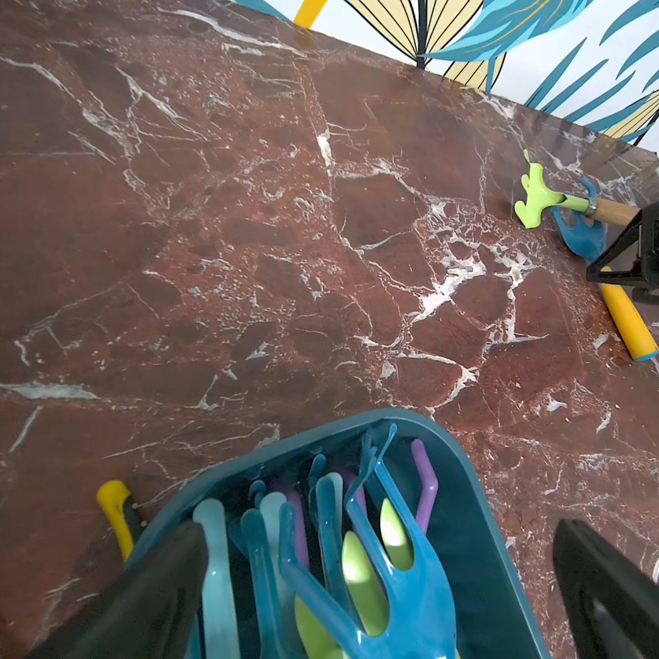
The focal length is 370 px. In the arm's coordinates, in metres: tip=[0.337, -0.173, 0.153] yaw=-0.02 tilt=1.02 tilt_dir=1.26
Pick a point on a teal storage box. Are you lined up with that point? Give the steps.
Teal storage box: at (480, 496)
Spot straight below the gripper: (295, 537)
Error right in the image ~ 0.091 m
Error up in the image ~ 0.018 m
Image right, in the arm's axes = (cos(yaw), sin(yaw)) = (cos(-0.02), sin(-0.02)) = (1.000, -0.020)
Image up, in the arm's axes = (-sin(yaw), cos(yaw)) = (0.020, 1.000)
Move = error right * image right + error up * image up = 0.091 * (1.000, -0.020) + 0.018 * (0.020, 1.000) = (0.091, 0.016) m
New position = tip + move = (0.337, -0.173) + (0.091, 0.016) = (0.428, -0.157) m
Distance to move = sqrt(0.091**2 + 0.016**2) = 0.092 m
Lined up (within 0.02 m)? 0.092 >= 0.02, so no
